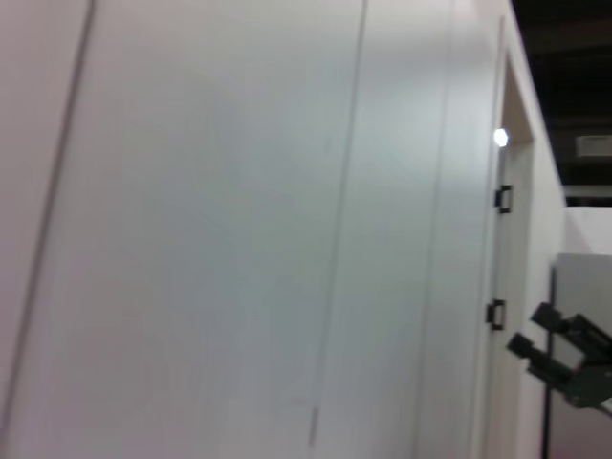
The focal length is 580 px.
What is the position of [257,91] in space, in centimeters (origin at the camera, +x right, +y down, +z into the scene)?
(-2.9, -9.8, 40.6)

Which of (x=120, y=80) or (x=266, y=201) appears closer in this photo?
(x=120, y=80)

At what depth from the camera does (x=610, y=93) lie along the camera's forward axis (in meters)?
3.601

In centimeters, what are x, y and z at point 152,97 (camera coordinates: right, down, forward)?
(-8.0, -7.3, 31.7)

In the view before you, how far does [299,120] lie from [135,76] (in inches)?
6.92

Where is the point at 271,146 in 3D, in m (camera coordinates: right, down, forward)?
(-0.021, -0.062, 0.425)

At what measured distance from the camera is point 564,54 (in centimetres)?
338.5

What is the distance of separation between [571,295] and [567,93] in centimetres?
235.3

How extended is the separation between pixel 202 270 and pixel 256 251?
6.2 cm

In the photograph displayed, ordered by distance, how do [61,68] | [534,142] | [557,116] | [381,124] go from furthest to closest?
[557,116] → [534,142] → [381,124] → [61,68]

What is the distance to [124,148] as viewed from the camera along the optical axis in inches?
11.90

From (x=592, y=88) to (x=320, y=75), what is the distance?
3.650m

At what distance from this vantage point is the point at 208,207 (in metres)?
0.365

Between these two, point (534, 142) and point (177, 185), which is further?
point (534, 142)

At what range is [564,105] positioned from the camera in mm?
3752

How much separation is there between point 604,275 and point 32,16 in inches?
70.78

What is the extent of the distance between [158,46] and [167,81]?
19 millimetres

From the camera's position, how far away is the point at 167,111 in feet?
1.075

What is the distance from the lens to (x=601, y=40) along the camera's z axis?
323.6 centimetres

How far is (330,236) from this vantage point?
0.519 metres

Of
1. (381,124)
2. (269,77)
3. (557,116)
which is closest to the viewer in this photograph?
(269,77)

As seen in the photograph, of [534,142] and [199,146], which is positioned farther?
[534,142]

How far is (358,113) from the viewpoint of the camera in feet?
1.825
